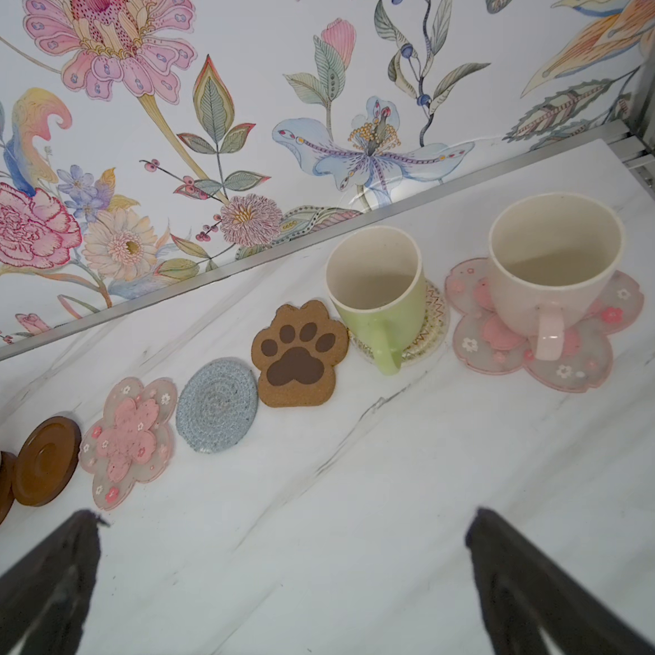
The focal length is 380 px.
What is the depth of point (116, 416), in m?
0.501
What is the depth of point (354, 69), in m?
0.387
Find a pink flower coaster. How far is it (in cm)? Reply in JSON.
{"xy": [127, 445], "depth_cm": 47.2}
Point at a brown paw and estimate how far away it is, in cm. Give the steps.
Position in the image: (299, 350)
Endpoints: (298, 308), (302, 405)
Apparent span = √((302 - 298)² + (405 - 308)²) = 97 px
Actual span ≈ 11.0 cm
Depth = focal length · actual span / apparent span = 380 · 11.0 / 97 = 43.1 cm
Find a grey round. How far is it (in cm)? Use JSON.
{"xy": [217, 401], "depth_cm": 44.4}
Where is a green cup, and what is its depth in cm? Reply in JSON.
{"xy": [377, 266], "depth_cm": 35.8}
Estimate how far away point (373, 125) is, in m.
0.437
